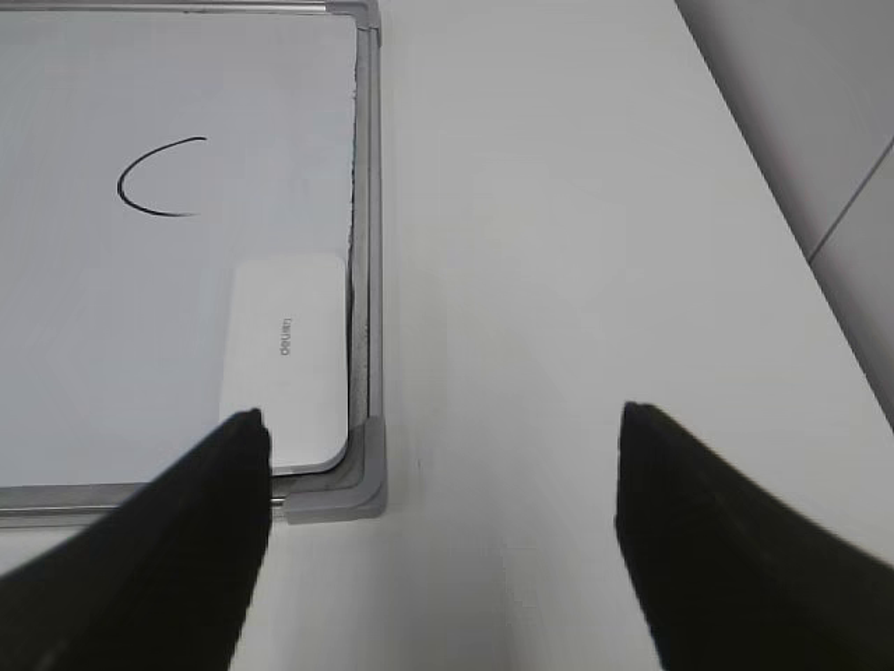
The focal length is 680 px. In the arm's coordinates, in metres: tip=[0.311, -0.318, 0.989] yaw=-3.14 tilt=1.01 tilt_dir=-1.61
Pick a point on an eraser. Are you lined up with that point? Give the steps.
Eraser: at (285, 355)
Spot straight below the gripper: (401, 641)
Gap right in the picture ≈ -0.064 m
Gap up in the picture ≈ 0.134 m
Picture right, in the arm's axes = (cos(yaw), sin(yaw)) = (cos(-3.14), sin(-3.14)) = (-1.000, -0.002)
Picture up, in the arm's axes = (-sin(yaw), cos(yaw)) = (0.002, -1.000)
Move = gap right × picture right + gap up × picture up = -0.064 × (-1.000, -0.002) + 0.134 × (0.002, -1.000) = (0.064, -0.134) m
New position = tip + move = (0.311, -0.318) + (0.064, -0.134) = (0.375, -0.452) m
Length of the move = √(0.064² + (-0.134)²) = 0.148 m
Lined up (within 0.02 m)? 0.148 ≥ 0.02, so no
